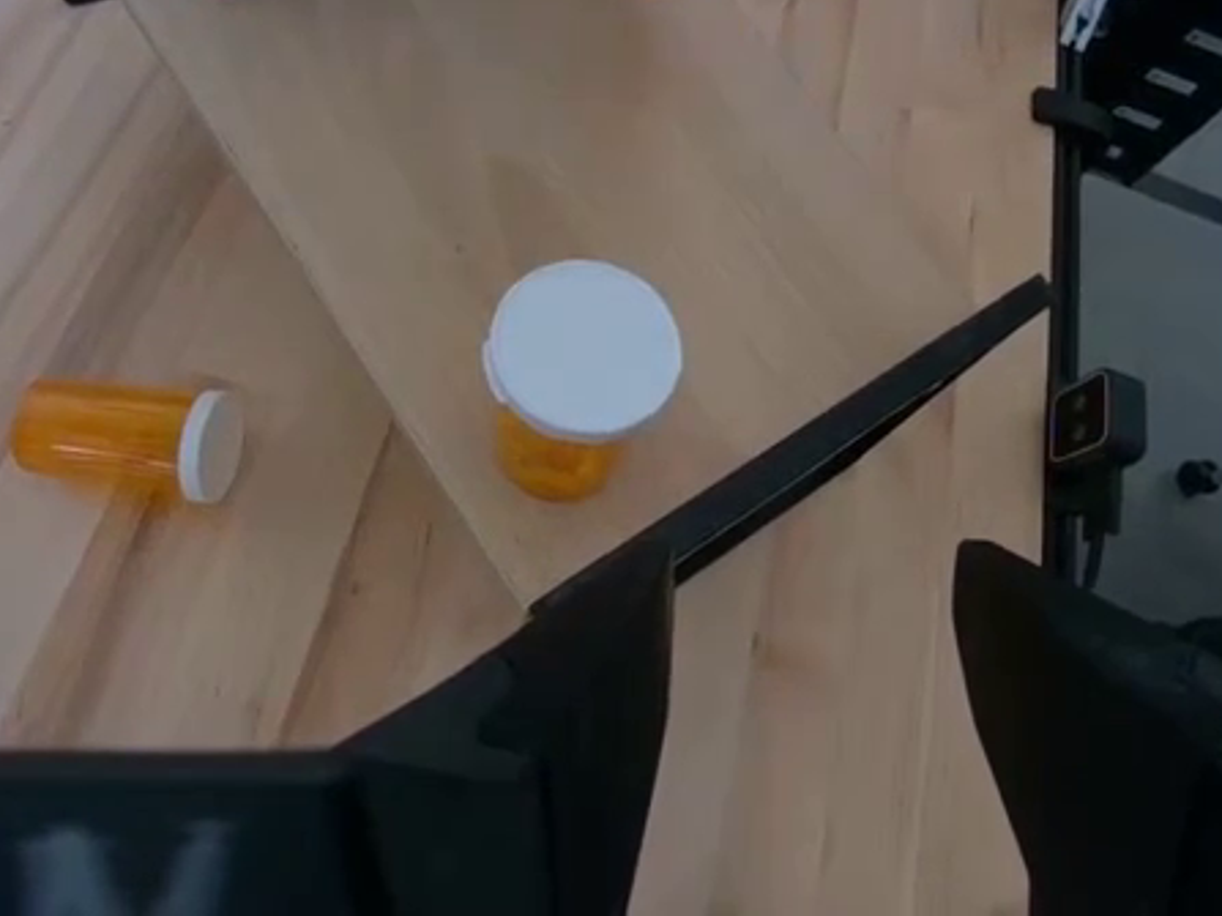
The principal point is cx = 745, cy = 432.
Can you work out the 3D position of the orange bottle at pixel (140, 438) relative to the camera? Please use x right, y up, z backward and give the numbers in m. [-0.231, -0.003, -0.336]
